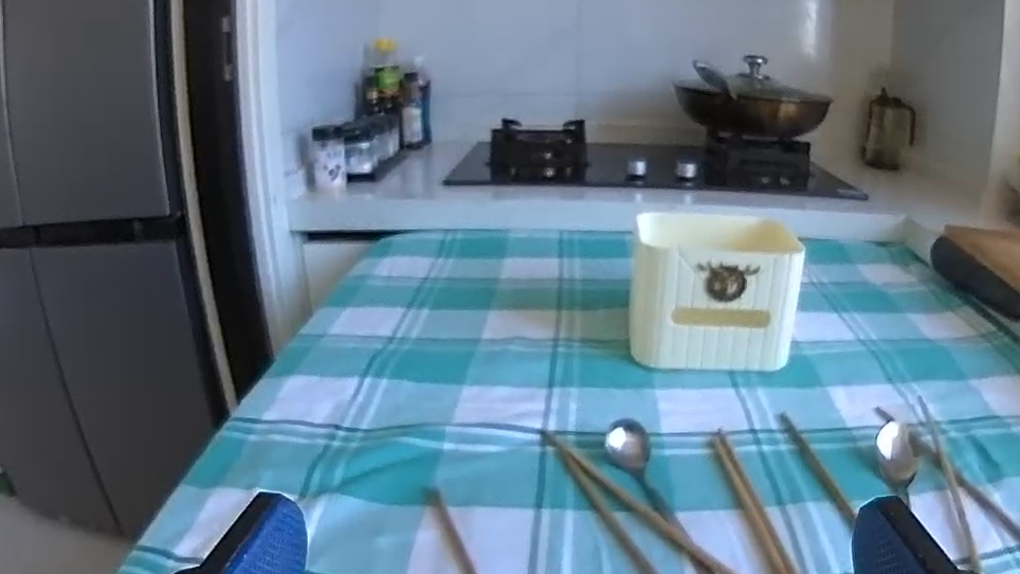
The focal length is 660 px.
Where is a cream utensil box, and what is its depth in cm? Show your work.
Pixel: (713, 294)
Edge pixels: (631, 288), (797, 296)
Size in pixels = sqrt((797 - 631)**2 + (296 - 288)**2) = 166 px
True size ~ 15.7 cm
Depth = focal length * true size / size in pixels = 660 * 15.7 / 166 = 62.4 cm
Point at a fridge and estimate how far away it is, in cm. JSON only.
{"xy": [42, 65], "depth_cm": 80.5}
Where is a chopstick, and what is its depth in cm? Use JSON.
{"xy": [442, 514], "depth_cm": 43.2}
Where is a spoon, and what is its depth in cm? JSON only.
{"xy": [895, 452], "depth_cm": 47.2}
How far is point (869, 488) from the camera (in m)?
0.457
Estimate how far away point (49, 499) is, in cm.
120.3
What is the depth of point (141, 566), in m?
0.350
